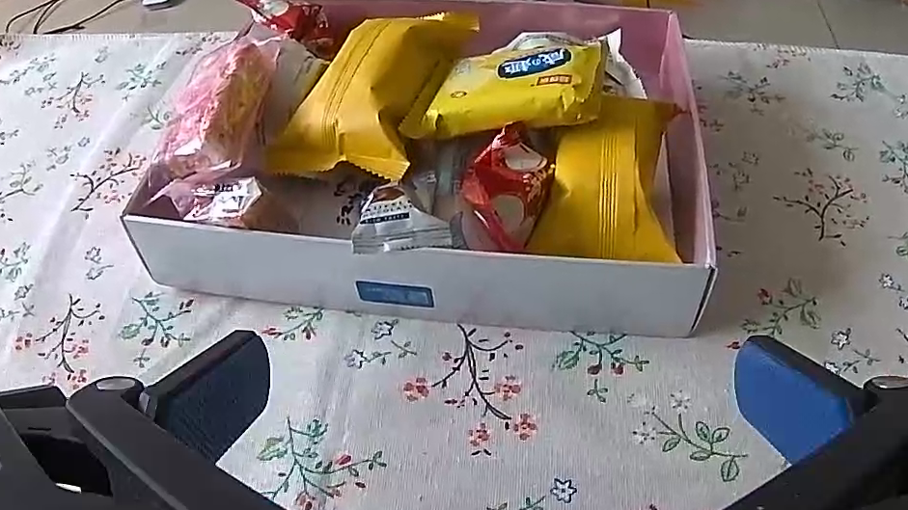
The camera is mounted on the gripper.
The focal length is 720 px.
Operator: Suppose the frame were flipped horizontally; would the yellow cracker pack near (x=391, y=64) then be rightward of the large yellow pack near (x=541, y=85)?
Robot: Yes
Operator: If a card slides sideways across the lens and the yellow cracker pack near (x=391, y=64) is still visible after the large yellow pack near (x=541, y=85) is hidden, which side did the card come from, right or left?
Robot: Right
